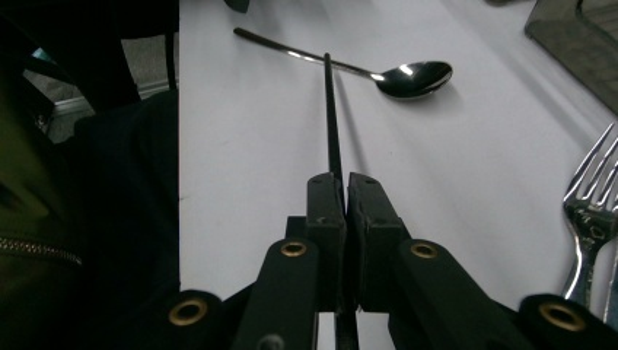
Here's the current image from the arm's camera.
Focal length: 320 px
depth from camera for the point at (x=114, y=282)
(Unit: mm) Answer: Roughly 232 millimetres from the viewpoint.
Could you tell me how far apart the point at (x=386, y=289) and the point at (x=579, y=66) really are? (Unit: mm) Answer: Roughly 215 millimetres.
Check which of the point at (x=258, y=215) and the point at (x=76, y=102) is farther from the camera. Answer: That would be the point at (x=76, y=102).
Quick sanity check: the point at (x=386, y=289) more than 54 millimetres out from the camera? (Y/N) Answer: Y
I want to know how far the point at (x=464, y=260) is from the camera. (Unit: mm) Answer: The camera is 152 millimetres from the point at (x=464, y=260).
